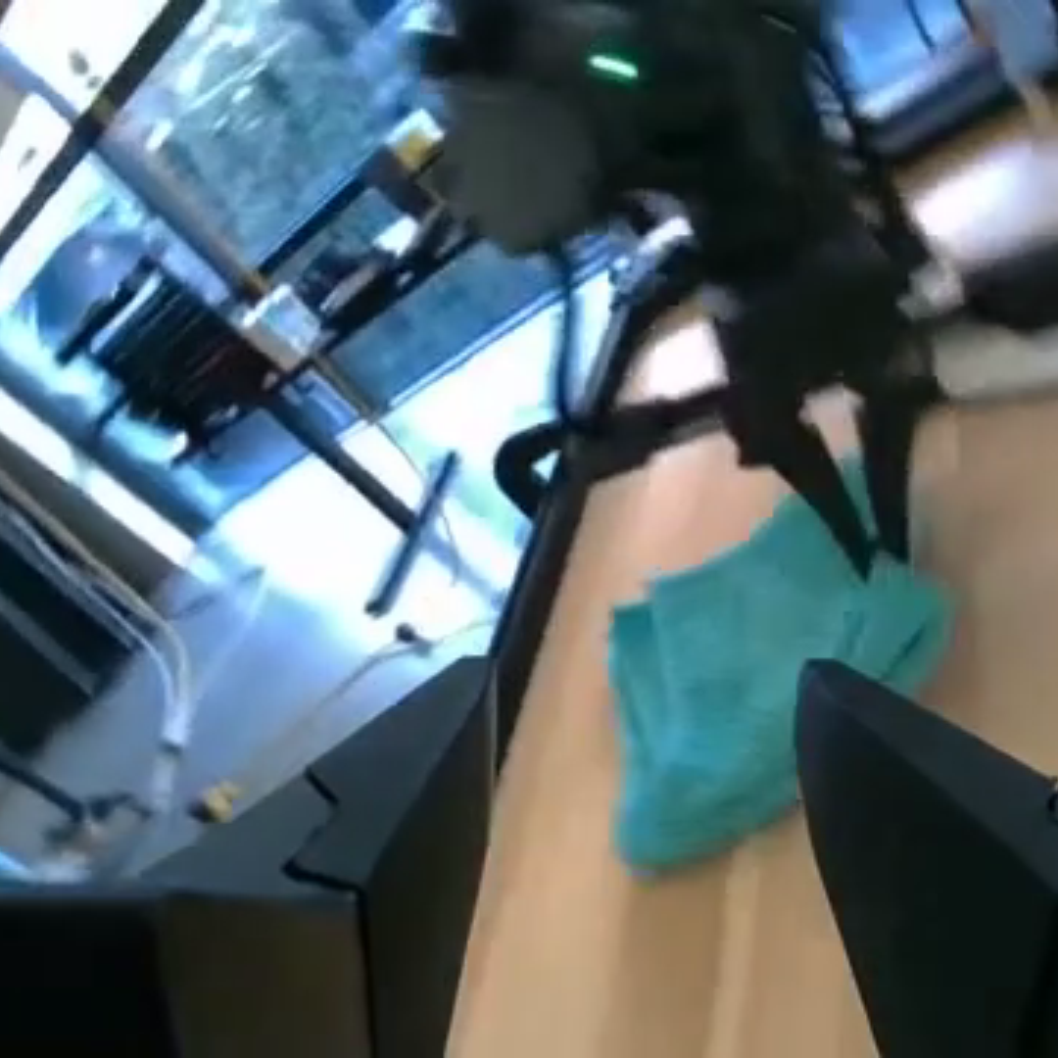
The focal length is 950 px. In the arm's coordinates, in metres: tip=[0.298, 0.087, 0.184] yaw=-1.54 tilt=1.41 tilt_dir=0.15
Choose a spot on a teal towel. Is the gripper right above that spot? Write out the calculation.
Teal towel: at (774, 606)
Where the gripper would land: below the image
Error right in the image ≈ -0.043 m
Error up in the image ≈ 0.246 m
Image right, in the arm's axes = (cos(yaw), sin(yaw)) = (cos(-1.54), sin(-1.54)) = (0.031, -1.000)
Image up, in the arm's axes = (-sin(yaw), cos(yaw)) = (1.000, 0.031)
Move = error right × image right + error up × image up = -0.043 × (0.031, -1.000) + 0.246 × (1.000, 0.031) = (0.245, 0.051) m
Goal = tip + move = (0.298, 0.087) + (0.245, 0.051) = (0.543, 0.138) m
Length of the move = √(0.245² + 0.051²) = 0.250 m
Lined up (within 0.02 m)? 0.250 ≥ 0.02, so no
